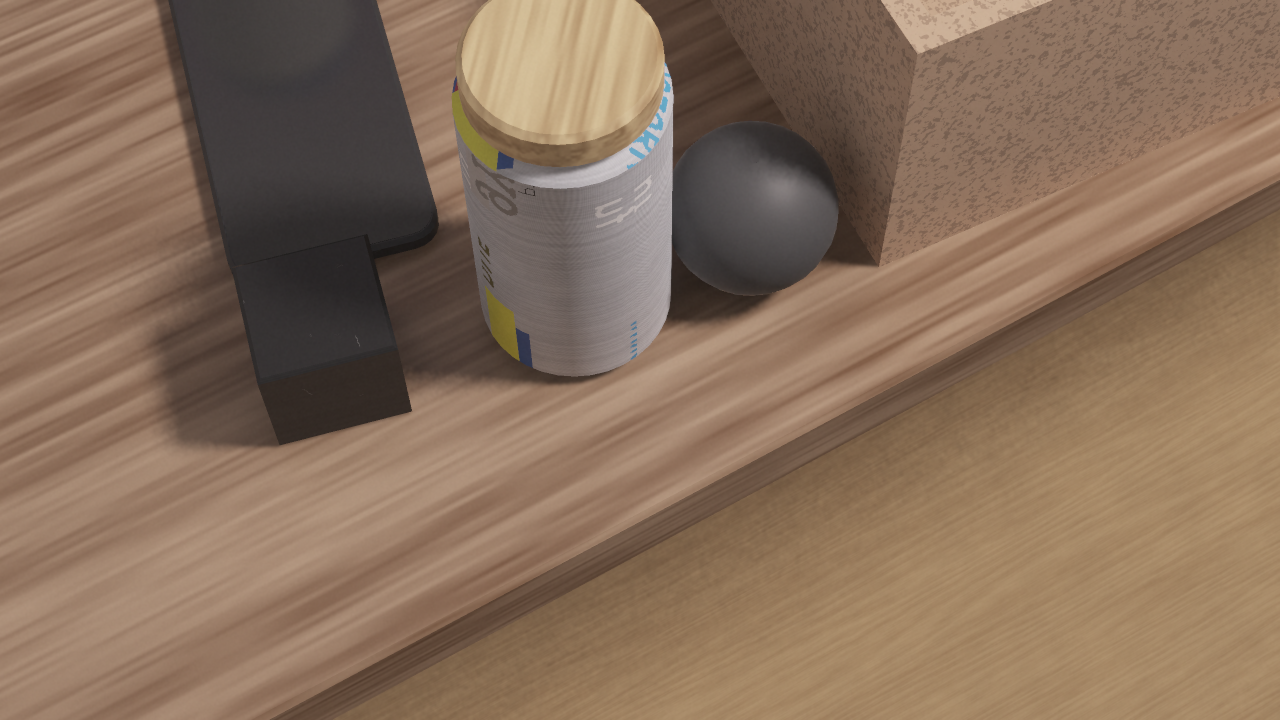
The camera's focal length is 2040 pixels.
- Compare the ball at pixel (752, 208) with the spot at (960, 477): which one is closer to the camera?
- the ball at pixel (752, 208)
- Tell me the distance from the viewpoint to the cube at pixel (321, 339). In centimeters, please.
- 64.2 centimetres
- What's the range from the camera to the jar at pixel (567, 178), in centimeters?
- 58.0 centimetres
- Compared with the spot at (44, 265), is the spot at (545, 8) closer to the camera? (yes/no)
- yes
